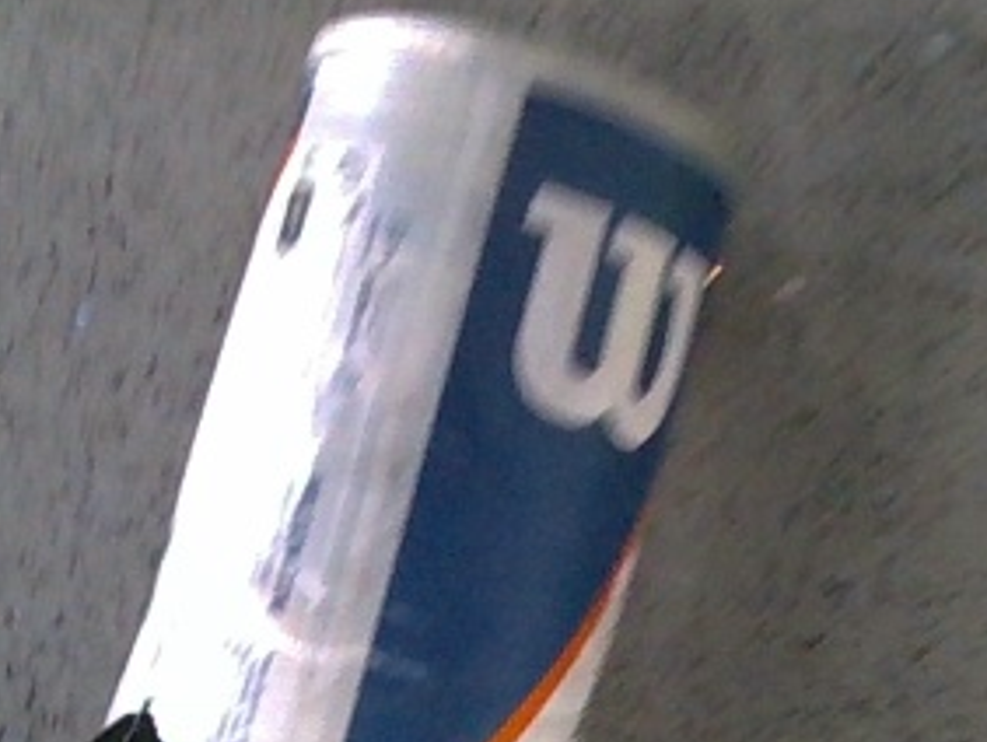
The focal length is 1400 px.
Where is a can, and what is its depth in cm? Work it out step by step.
Position in the image: (393, 572)
Edge pixels: (148, 615), (574, 728)
Size in pixels = √((574 − 148)² + (728 − 615)²) = 441 px
True size ≈ 6.7 cm
Depth = focal length × true size / size in pixels = 1400 × 6.7 / 441 = 21.3 cm
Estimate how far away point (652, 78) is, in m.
0.28
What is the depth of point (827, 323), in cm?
26.3
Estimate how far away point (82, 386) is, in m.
0.29
